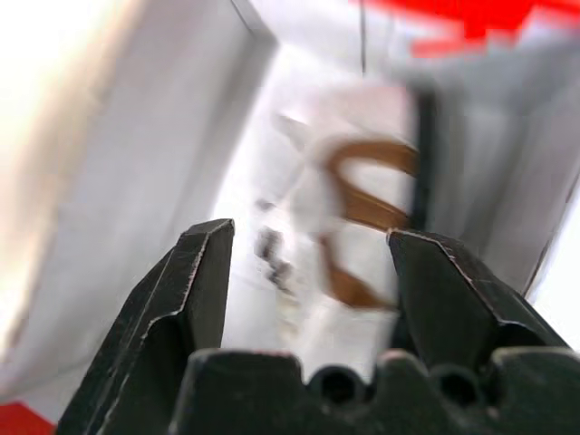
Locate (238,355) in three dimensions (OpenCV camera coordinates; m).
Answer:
(-0.007, 0.021, 0.055)

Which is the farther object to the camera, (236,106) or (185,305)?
(236,106)

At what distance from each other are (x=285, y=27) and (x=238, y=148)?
60 millimetres

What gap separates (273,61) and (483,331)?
0.157m

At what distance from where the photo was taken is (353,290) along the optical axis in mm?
120

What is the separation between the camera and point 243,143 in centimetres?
18.3

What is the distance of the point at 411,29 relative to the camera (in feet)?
0.409

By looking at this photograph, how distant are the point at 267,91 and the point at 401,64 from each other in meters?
0.068

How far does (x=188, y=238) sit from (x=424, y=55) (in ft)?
0.361

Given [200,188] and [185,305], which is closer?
[185,305]

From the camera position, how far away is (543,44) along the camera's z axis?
106 millimetres

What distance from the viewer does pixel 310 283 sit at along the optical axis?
13.7 centimetres

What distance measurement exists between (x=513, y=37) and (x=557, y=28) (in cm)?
1.1

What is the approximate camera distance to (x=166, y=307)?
62mm

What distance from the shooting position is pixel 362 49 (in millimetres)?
146

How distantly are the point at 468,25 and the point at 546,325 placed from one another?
95 millimetres

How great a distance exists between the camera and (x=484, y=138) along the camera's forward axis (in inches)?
5.49

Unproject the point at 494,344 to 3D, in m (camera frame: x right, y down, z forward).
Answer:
(0.036, 0.022, 0.062)

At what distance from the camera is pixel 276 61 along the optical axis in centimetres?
17.8

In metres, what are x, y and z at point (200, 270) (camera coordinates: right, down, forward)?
(-0.017, 0.010, 0.070)

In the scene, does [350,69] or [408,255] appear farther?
[350,69]

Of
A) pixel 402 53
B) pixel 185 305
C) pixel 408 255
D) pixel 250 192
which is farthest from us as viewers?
pixel 250 192

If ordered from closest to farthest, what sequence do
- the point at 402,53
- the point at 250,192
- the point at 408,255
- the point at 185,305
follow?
1. the point at 185,305
2. the point at 408,255
3. the point at 402,53
4. the point at 250,192
